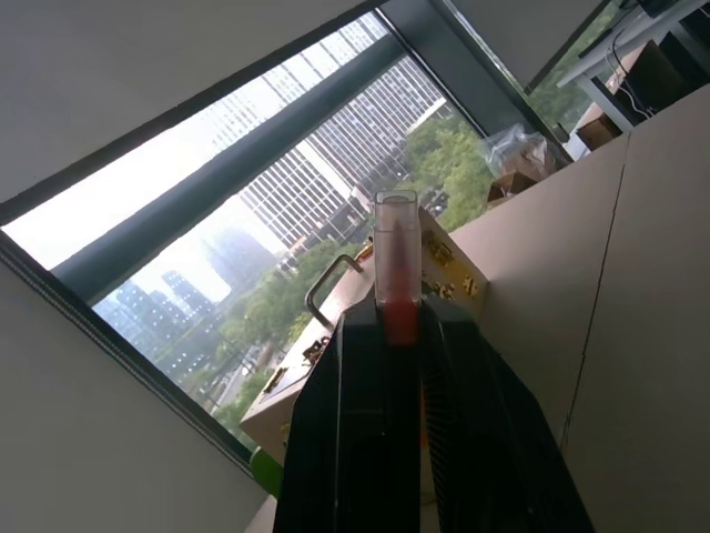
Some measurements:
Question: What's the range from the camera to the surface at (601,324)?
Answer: 33.5 cm

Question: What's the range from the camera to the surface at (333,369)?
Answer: 7.5 cm

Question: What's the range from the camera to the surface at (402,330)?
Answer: 8.9 cm

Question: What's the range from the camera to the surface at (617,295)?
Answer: 34.3 cm

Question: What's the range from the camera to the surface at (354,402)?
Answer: 6.4 cm

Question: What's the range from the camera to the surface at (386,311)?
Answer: 9.0 cm

